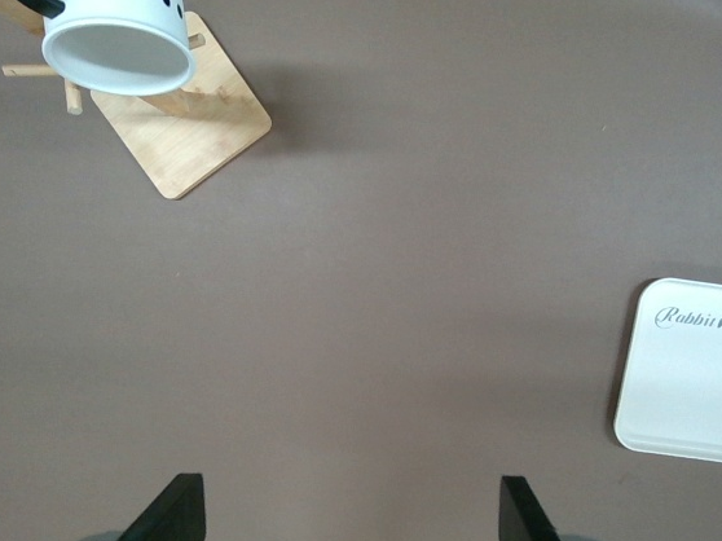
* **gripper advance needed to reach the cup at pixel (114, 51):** 22.8 cm
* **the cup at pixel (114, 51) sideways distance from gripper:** left 19.1 cm
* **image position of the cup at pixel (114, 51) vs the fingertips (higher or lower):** higher
